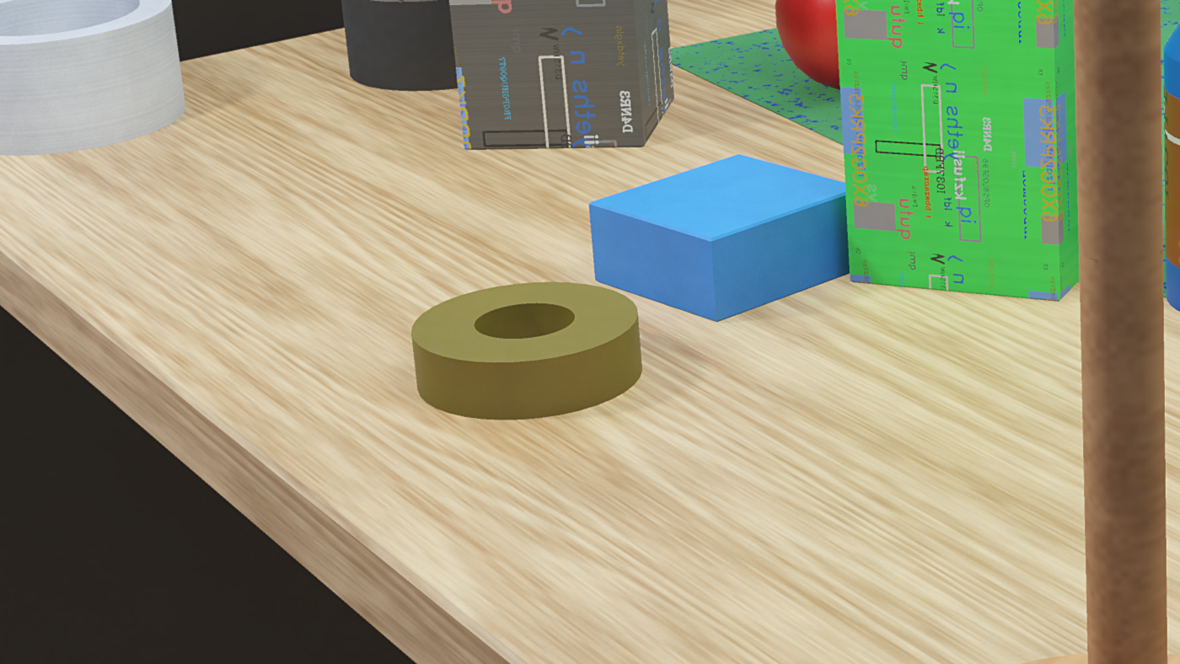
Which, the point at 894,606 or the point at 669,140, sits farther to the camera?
the point at 669,140

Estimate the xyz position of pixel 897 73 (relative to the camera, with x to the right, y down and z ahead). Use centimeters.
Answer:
(10.0, -8.4, 92.2)

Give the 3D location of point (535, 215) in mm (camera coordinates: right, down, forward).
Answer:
(-20, -44, 1057)

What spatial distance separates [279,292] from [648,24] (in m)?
0.22

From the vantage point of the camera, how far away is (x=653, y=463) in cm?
82.8

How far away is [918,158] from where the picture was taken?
3.050 ft

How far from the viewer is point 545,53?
3.678ft

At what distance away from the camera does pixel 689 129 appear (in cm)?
114.6

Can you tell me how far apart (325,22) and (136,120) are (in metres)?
0.29

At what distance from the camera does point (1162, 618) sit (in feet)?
1.97

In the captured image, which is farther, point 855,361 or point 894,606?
point 855,361

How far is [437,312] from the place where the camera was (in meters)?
0.91

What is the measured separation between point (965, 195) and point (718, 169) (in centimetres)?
10.3

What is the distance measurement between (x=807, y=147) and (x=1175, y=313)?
0.24 m

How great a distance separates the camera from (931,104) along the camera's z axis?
3.020ft

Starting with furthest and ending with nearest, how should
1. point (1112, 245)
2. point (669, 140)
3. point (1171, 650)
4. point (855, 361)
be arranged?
point (669, 140) > point (855, 361) > point (1171, 650) > point (1112, 245)

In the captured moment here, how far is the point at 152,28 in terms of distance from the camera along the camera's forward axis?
3.931 ft
